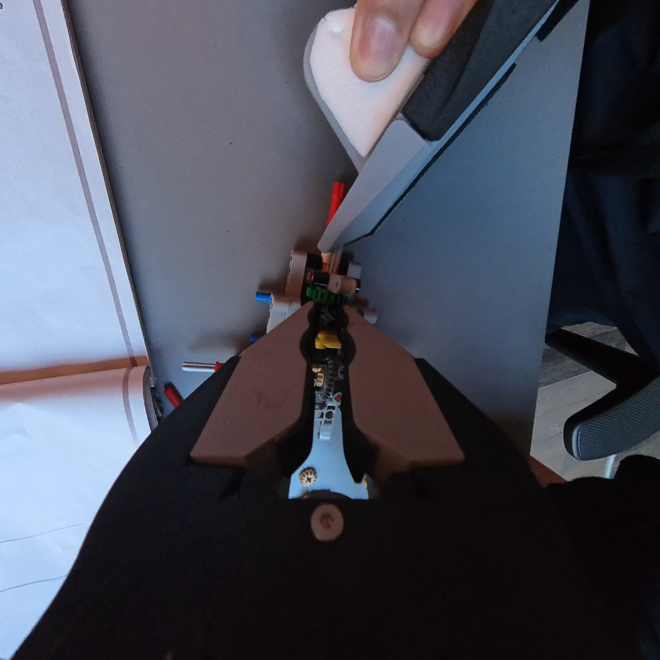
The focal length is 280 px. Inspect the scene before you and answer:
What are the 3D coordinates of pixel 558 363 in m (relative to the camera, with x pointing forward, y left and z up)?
(1.356, -1.119, -0.162)

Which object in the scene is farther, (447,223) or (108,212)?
(447,223)

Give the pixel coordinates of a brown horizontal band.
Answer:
(64, 371)

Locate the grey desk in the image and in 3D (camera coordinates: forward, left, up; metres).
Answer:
(200, 171), at (0.133, 0.062, 0.076)

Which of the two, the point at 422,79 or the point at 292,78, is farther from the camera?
the point at 292,78

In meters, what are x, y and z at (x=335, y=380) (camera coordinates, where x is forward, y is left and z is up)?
(0.154, -0.003, -0.028)

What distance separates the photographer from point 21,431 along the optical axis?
124 millimetres

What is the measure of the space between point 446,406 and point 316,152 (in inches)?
5.50

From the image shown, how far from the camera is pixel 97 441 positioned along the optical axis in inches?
5.20

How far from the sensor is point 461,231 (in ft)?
0.609

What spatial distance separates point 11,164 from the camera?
109 mm

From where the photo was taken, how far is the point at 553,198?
20.2cm

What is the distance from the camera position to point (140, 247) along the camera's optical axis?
0.133 meters

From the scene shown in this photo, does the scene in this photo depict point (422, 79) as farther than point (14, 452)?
No

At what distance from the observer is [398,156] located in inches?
3.67

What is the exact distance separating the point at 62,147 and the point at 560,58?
0.910 ft

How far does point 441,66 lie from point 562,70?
178mm

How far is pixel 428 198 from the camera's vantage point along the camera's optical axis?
17.2 centimetres

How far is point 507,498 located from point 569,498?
0.906 feet
